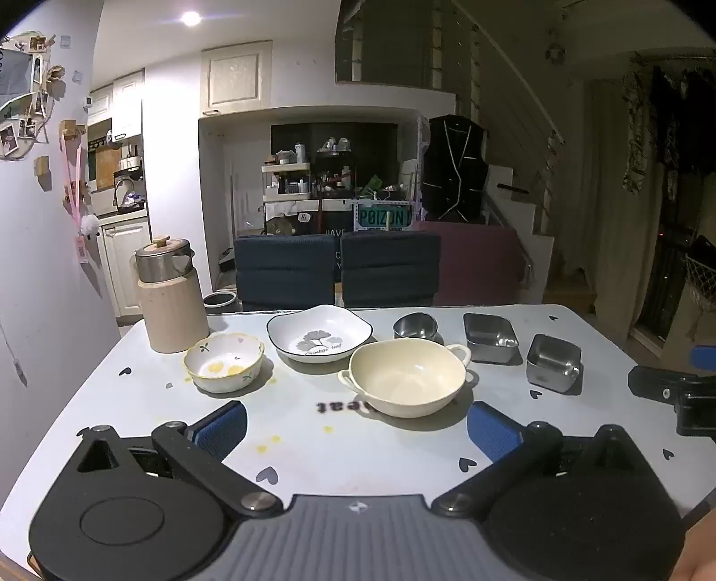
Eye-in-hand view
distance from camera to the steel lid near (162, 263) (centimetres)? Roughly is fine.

The camera is 54 centimetres from the steel lid near (162, 263).

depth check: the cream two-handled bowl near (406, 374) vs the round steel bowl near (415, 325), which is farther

It's the round steel bowl.

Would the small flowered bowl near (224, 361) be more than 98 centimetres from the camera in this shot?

no

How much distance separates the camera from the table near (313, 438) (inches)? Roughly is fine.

Around 17 inches.

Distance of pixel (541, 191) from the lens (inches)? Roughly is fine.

82 inches, roughly.

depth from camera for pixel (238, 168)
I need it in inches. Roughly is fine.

It's 88 inches away.

